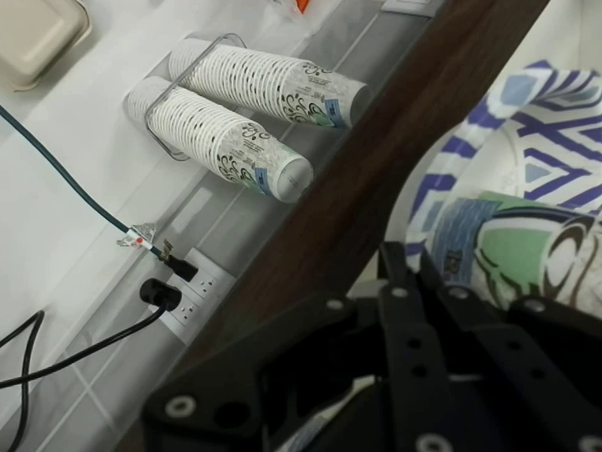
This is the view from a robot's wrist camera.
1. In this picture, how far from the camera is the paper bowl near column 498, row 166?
The depth is 21.8 centimetres.
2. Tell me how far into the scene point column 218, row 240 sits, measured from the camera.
Roughly 72.6 centimetres from the viewpoint.
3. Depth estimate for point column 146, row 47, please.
It's 76.7 centimetres away.
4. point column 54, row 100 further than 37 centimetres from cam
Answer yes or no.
yes
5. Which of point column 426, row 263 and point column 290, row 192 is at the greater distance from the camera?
Point column 290, row 192 lies farther out.
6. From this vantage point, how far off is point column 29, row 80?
61.6 centimetres from the camera.
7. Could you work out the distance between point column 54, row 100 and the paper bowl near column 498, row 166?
Roughly 69.4 centimetres in a straight line.
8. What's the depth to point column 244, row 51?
That's 70.7 centimetres.
